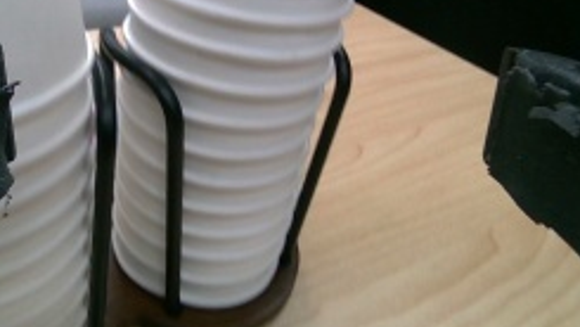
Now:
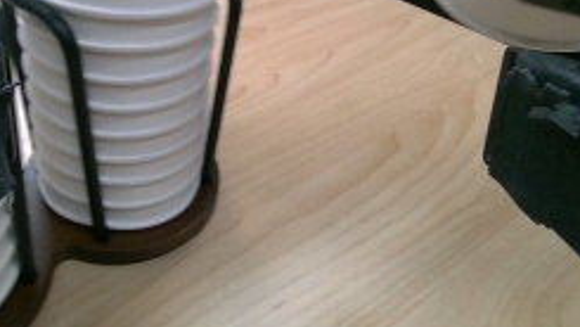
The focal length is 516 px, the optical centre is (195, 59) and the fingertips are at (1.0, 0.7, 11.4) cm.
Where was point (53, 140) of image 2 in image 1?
[141, 207]
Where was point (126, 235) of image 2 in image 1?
[199, 312]
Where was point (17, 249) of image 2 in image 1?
[89, 316]
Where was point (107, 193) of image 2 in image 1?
[185, 262]
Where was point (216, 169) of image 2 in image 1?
[297, 248]
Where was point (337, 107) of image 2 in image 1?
[426, 192]
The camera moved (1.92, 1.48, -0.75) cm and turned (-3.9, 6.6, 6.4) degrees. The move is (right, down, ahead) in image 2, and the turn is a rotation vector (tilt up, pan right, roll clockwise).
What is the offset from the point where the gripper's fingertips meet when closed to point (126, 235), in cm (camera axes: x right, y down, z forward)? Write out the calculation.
In image 1: (199, 312)
Lens distortion: small
With the camera's turn undone = (199, 312) rotated by (3.9, -6.6, -6.4) degrees = (166, 272)
Parallax in x = 166 − 126 = 40 px
Pixels from centre = 166 − 195 = -29 px
Depth = (focal length × move right − pixels from centre × move ahead) ÷ parallax = (516 × 1.92 − (-29) × (-0.75)) ÷ 40 = (990.72 − 21.75) ÷ 40 = 968.97 ÷ 40 = 24.2 cm
Right of the camera = (x − centre x) × depth ÷ focal length = (126 − 195) × 24.2 ÷ 516 = -3.2 cm
Down from the camera = (y − centre y) × depth ÷ focal length = (235 − 59) × 24.2 ÷ 516 = 8.3 cm
From the fingertips = (right, down, depth) − fingertips = (-3.2, 8.3, 24.2) − (1.0, 0.7, 11.4) = (-4.2, 7.6, 12.8) cm
Is that point where the fingertips would close? no
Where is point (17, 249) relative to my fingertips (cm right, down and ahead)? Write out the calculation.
In image 1: (89, 316)
Lens distortion: small
With the camera's turn undone = (89, 316) rotated by (3.9, -6.6, -6.4) degrees = (58, 293)
Parallax in y = 293 − 249 = 44 px
Pixels from centre = 293 − 59 = 234 px
Depth = (focal length × move down − pixels from centre × move ahead) ÷ parallax = (516 × 1.48 − 234 × (-0.75)) ÷ 44 = (763.68 − (-175.5)) ÷ 44 = 939.18 ÷ 44 = 21.3 cm
Right of the camera = (x − centre x) × depth ÷ focal length = (17 − 195) × 21.3 ÷ 516 = -7.3 cm
Down from the camera = (y − centre y) × depth ÷ focal length = (249 − 59) × 21.3 ÷ 516 = 7.8 cm
From the fingertips = (right, down, depth) − fingertips = (-7.3, 7.8, 21.3) − (1.0, 0.7, 11.4) = (-8.3, 7.1, 9.9) cm
Is that point where the fingertips would close? no
